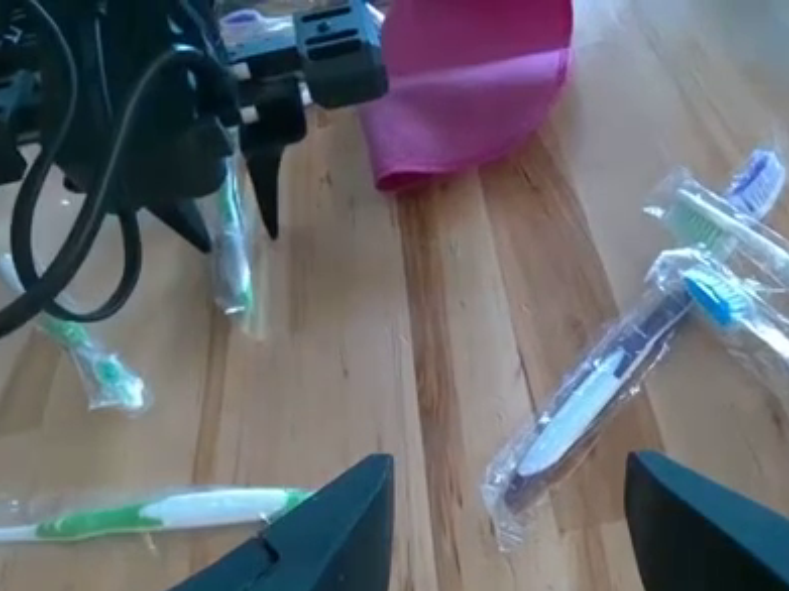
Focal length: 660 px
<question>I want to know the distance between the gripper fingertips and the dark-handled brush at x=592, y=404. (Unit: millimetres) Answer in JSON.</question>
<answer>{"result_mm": 138}</answer>
